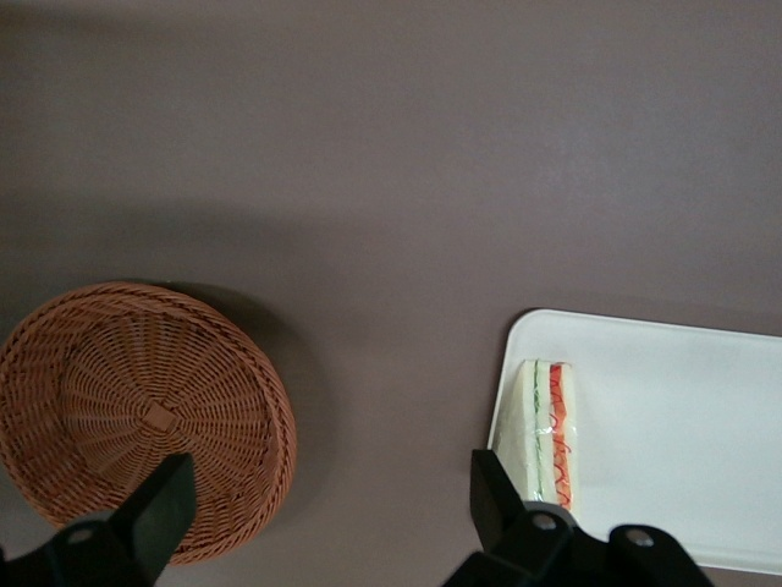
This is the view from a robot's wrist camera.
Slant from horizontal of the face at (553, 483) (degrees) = 40
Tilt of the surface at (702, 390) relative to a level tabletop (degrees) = 0
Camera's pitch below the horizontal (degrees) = 77
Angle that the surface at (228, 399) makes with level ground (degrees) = 6
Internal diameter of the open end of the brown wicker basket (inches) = 10.3
